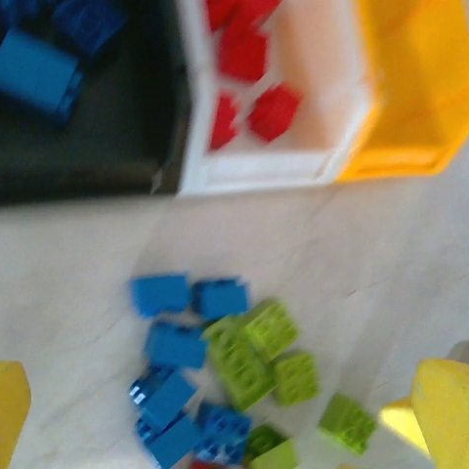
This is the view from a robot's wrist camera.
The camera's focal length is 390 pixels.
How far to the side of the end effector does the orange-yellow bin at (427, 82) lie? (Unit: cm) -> Right by 17.9 cm
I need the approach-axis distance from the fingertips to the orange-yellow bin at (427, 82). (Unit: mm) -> 277 mm
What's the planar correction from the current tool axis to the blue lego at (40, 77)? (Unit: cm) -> Left by 9.9 cm, then up by 5.8 cm
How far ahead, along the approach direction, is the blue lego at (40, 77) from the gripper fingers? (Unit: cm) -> 16.3 cm
